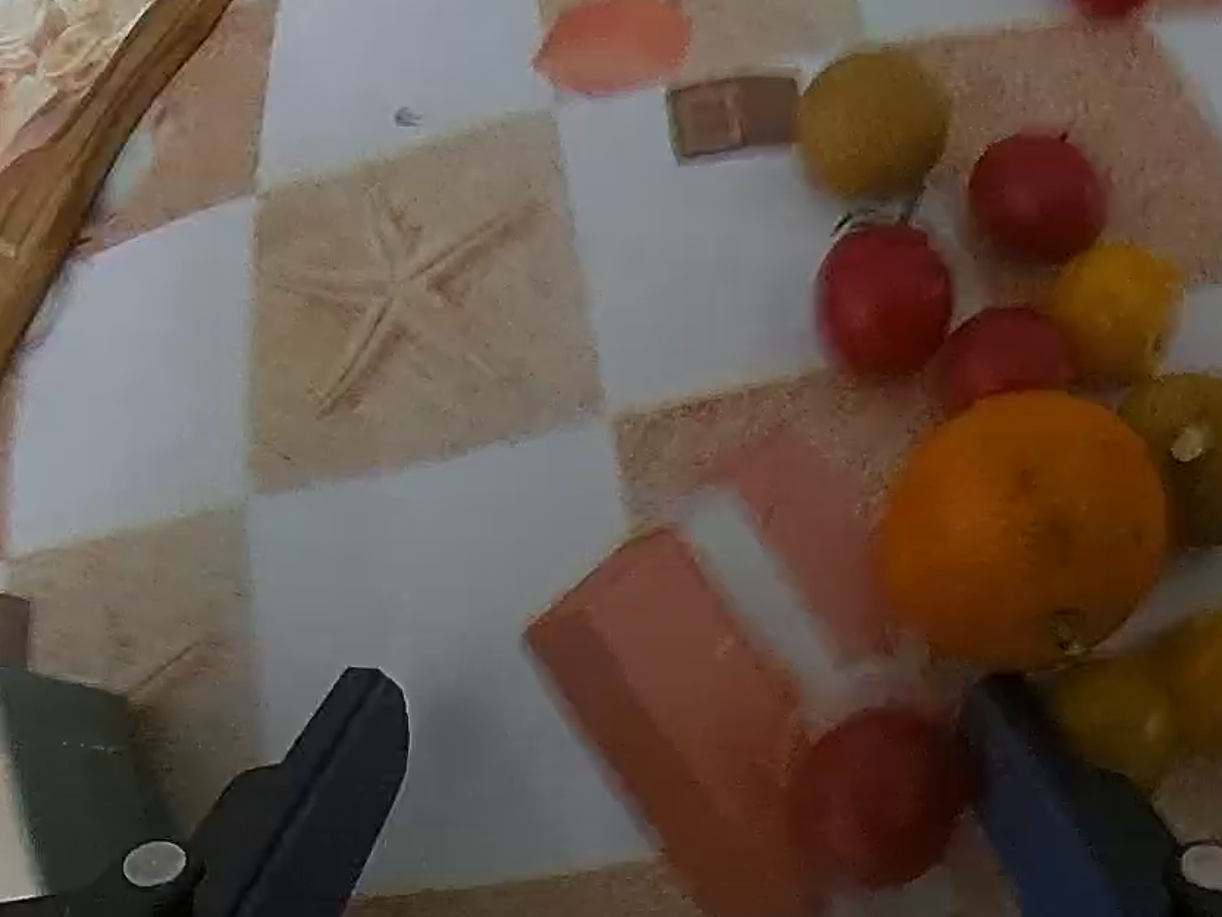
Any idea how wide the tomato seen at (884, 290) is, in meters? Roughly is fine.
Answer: It measures about 0.02 m.
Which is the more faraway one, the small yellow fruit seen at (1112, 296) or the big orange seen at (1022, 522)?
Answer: The small yellow fruit, it's more distant.
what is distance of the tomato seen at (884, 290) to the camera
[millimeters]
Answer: Estimated at 126 mm.
